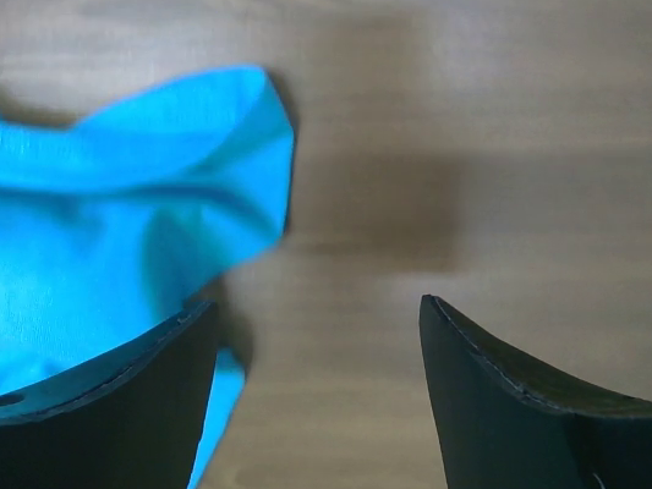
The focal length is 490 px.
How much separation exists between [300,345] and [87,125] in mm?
116

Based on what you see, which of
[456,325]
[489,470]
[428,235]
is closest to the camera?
[489,470]

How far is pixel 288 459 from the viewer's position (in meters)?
0.226

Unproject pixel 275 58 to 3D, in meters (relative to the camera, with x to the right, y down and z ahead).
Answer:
(-0.017, -0.064, 0.165)

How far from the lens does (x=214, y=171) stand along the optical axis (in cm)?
17.4

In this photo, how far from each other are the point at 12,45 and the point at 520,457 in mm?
205

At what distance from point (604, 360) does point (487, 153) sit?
0.098 m

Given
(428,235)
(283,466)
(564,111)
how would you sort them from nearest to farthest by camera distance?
(564,111)
(428,235)
(283,466)

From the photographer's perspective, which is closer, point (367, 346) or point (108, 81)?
point (108, 81)

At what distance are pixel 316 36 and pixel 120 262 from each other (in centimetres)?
10.3

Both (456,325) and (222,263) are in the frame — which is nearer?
(456,325)

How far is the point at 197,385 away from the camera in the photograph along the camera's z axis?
0.125 meters

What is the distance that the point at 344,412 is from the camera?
21.3 cm

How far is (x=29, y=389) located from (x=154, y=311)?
0.091 m

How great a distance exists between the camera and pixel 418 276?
187mm

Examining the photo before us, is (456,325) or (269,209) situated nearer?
(456,325)

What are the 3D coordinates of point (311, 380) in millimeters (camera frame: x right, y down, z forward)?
(-6, 59, 209)

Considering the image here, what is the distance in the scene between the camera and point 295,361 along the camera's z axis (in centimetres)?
20.7

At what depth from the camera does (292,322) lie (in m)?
0.200

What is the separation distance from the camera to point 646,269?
0.572 ft

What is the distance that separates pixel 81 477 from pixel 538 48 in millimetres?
166

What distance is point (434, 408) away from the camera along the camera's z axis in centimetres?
13.1

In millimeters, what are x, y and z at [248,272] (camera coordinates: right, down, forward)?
(-31, 11, 195)
